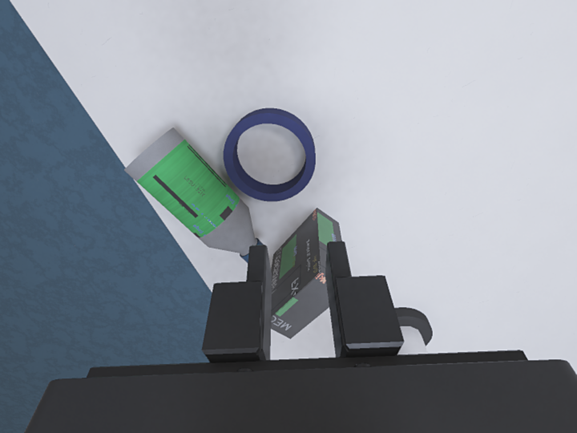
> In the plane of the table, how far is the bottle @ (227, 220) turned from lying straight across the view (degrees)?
53°.
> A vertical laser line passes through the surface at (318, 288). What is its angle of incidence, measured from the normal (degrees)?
0°.
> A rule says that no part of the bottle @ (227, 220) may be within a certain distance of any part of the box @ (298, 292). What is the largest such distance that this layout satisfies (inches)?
1.0 in.
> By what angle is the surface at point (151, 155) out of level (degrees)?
27°.
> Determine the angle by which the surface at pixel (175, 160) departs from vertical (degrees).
40°.
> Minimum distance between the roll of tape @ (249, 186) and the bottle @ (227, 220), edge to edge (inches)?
0.3 in.
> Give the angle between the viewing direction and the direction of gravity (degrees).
32°.
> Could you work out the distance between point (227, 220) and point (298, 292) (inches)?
4.1 in.
